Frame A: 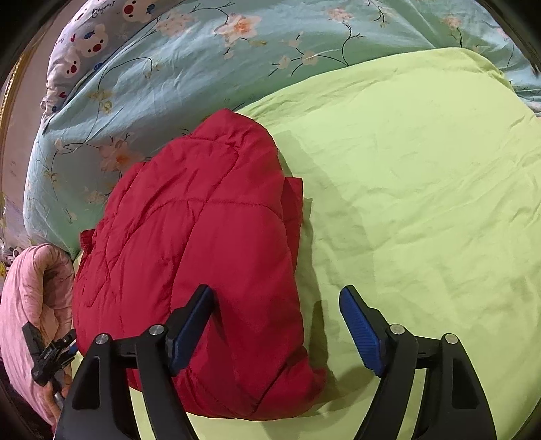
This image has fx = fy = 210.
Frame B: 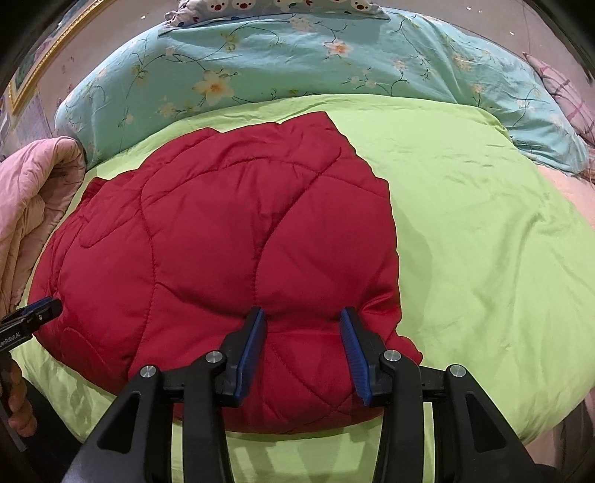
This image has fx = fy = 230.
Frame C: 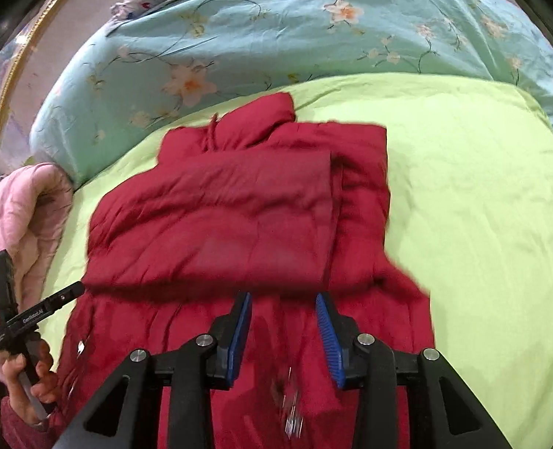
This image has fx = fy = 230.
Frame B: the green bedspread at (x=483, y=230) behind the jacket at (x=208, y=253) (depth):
2.6 inches.
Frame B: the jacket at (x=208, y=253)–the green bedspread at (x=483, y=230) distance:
10.0 inches.
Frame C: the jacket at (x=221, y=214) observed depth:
7.2 inches.
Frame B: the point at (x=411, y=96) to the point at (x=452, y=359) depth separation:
13.7 inches.
